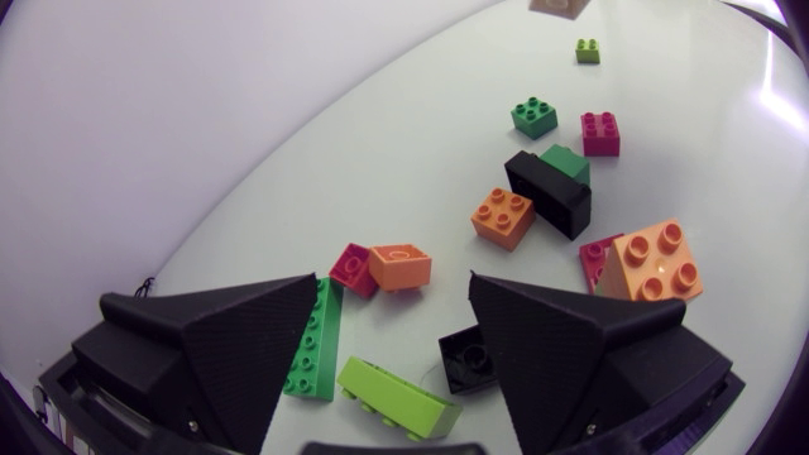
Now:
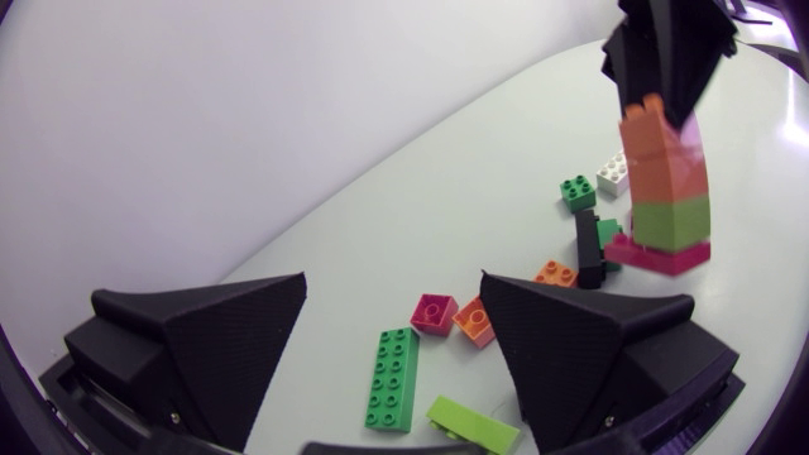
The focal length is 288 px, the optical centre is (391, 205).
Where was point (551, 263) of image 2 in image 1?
[497, 191]
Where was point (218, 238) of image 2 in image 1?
[168, 206]
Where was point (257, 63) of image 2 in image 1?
[195, 22]
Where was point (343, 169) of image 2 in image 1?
[287, 121]
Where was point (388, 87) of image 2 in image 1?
[331, 33]
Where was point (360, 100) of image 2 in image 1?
[302, 48]
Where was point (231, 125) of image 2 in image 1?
[172, 87]
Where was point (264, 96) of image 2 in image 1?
[203, 53]
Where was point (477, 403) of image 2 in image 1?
[407, 369]
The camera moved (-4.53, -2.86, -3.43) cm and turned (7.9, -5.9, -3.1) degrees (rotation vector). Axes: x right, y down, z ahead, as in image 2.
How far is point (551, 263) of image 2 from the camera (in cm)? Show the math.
In image 1: (497, 191)
Lens distortion: too large to triangulate
Depth by eye ≈ 20.8 cm
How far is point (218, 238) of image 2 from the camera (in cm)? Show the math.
In image 1: (168, 206)
Lens distortion: too large to triangulate
Depth by eye ≈ 59.9 cm
